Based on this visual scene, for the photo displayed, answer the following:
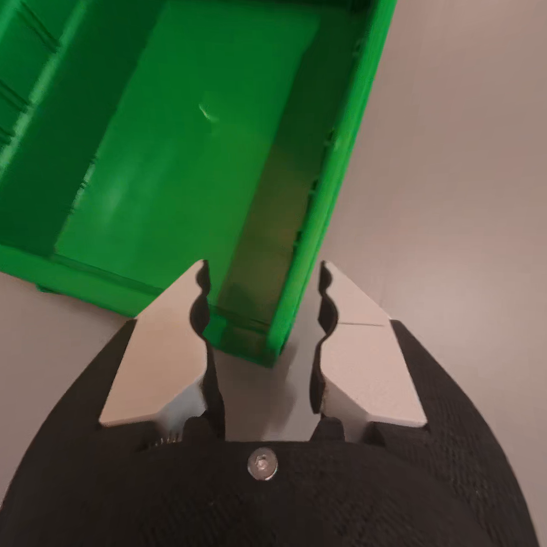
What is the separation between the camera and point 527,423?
0.630 ft

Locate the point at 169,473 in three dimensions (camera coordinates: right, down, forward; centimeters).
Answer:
(-2.0, 3.8, 4.6)

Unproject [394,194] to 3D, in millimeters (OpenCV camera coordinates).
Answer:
(108, -70, 240)

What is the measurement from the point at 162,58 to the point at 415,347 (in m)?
0.299

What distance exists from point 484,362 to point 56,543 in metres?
0.261

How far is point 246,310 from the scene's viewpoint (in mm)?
199

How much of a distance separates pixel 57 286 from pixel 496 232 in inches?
13.34

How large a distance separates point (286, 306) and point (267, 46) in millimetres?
232

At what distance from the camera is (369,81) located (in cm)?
15.4

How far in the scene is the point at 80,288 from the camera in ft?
0.497

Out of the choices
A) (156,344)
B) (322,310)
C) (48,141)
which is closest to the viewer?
(156,344)

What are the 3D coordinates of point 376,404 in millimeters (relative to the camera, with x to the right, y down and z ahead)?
(26, 33, 64)

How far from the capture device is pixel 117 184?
216 millimetres

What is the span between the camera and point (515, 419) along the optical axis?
0.193 m

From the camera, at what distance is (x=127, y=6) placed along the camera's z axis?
0.213 meters

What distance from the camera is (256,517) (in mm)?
41

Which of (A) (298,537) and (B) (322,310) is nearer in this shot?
(A) (298,537)

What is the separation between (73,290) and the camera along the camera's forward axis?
152 mm

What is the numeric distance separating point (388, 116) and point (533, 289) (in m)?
0.197

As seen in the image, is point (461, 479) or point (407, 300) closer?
point (461, 479)

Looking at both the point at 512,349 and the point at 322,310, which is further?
the point at 512,349

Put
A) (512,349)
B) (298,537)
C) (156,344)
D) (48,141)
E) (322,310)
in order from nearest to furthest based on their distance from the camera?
(298,537)
(156,344)
(322,310)
(48,141)
(512,349)

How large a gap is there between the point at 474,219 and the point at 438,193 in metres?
0.038
